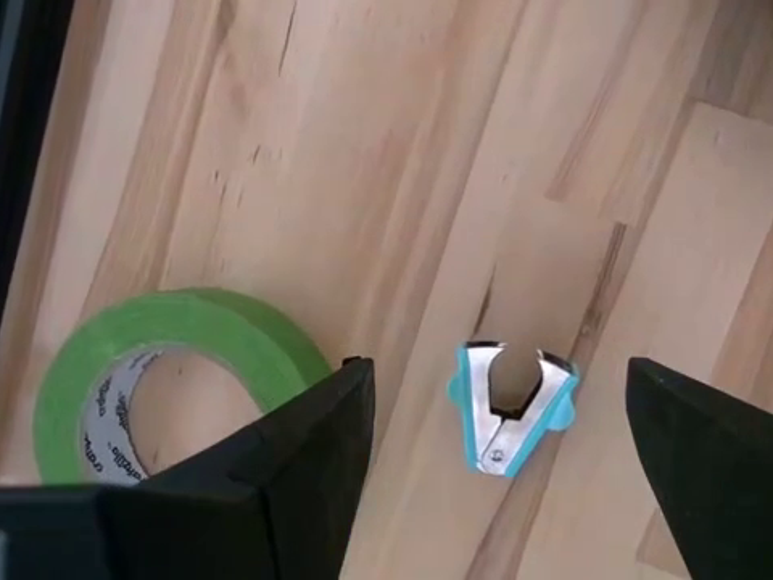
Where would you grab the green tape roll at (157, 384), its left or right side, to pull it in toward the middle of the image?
Right

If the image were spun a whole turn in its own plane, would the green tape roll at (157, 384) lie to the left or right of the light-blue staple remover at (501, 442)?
Left

